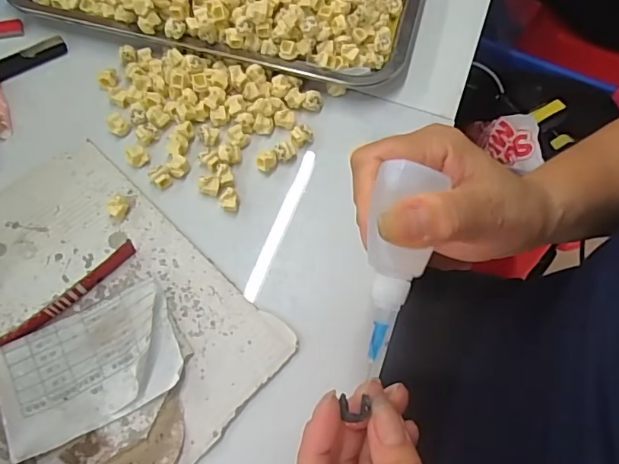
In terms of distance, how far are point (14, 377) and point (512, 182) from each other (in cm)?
29.7

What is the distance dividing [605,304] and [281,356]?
18.3 cm

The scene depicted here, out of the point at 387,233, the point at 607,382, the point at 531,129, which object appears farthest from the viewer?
the point at 531,129

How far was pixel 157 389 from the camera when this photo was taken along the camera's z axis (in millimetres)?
285

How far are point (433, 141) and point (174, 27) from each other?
0.850 ft

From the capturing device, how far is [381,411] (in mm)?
225

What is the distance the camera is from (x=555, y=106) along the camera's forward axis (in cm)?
72.8

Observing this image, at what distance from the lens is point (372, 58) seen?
41.3cm

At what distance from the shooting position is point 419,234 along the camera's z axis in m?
0.206

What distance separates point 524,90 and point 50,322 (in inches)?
27.70

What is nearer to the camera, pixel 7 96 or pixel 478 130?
pixel 7 96

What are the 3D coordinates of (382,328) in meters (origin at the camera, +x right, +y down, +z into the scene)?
(0.033, 0.044, 0.225)

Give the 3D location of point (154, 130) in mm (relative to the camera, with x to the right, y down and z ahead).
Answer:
(-119, -78, 380)

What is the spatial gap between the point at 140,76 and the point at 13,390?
0.823 ft

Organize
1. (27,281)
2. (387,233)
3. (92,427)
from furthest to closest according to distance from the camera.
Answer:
1. (27,281)
2. (92,427)
3. (387,233)

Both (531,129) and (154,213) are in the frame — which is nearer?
(154,213)

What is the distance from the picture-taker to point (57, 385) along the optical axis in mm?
288

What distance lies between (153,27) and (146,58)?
2.5cm

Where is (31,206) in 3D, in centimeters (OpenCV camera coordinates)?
(-19.9, -1.8, 35.0)

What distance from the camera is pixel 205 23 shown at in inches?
15.16

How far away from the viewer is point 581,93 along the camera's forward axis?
2.477 feet

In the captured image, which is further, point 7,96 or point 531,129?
point 531,129

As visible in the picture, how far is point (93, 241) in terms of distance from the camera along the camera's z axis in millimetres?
339
